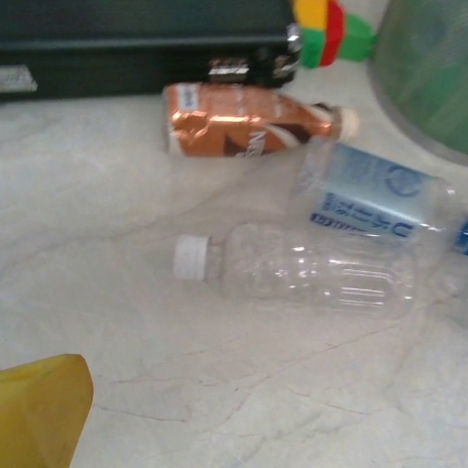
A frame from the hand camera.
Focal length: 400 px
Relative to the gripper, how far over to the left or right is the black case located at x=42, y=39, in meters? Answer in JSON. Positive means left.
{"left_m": 0.176}
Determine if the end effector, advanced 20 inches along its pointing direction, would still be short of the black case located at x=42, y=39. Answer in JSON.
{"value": false}
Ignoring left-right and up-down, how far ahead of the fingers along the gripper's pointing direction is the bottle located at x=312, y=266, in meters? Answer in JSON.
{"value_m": 0.150}
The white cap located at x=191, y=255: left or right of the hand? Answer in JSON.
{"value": "left"}
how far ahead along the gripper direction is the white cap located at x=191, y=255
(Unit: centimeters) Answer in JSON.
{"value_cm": 15.5}
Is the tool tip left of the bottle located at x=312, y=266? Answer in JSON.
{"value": true}
